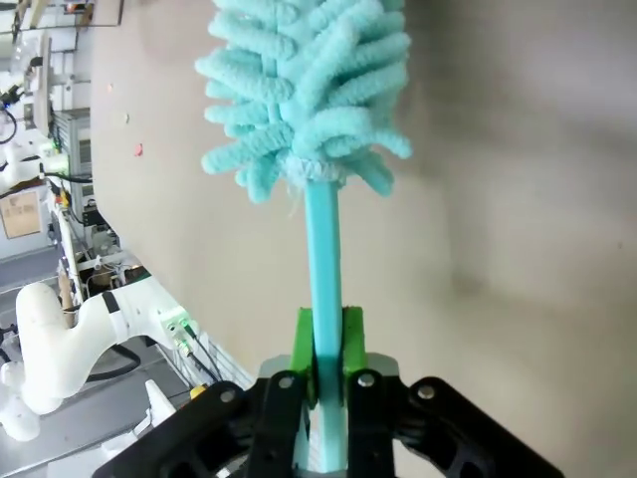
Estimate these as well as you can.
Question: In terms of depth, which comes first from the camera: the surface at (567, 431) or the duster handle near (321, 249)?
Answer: The duster handle near (321, 249)

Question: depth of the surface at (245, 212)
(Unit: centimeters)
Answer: 31.6 cm

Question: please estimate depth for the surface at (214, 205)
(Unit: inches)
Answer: 13.8 in

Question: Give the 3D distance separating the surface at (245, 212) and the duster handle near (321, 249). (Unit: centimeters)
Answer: 21.7 cm

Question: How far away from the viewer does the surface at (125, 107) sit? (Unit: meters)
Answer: 0.475 m

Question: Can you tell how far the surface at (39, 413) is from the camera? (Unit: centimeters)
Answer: 63.5 cm

